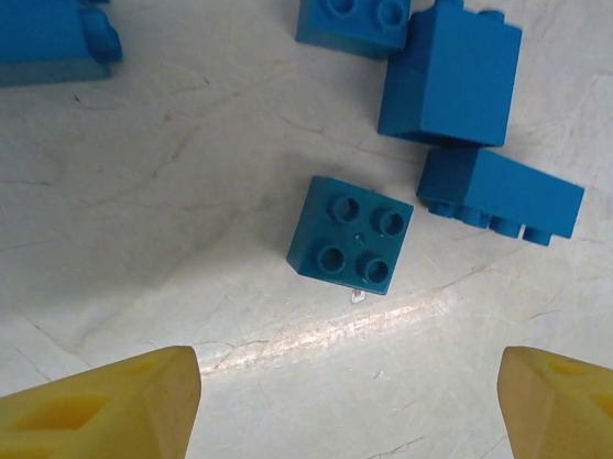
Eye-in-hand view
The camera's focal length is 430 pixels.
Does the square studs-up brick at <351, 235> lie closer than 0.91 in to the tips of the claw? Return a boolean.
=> False
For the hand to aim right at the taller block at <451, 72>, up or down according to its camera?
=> up
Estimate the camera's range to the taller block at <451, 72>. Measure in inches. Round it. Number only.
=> 5
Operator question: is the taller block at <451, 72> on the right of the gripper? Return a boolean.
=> True
